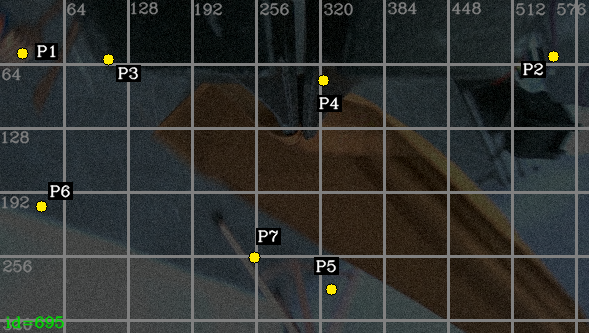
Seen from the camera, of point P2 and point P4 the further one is point P2.
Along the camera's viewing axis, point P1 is 361 mm out.
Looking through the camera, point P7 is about 726 mm away.
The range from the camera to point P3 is 33 mm.
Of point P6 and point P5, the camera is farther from point P5.
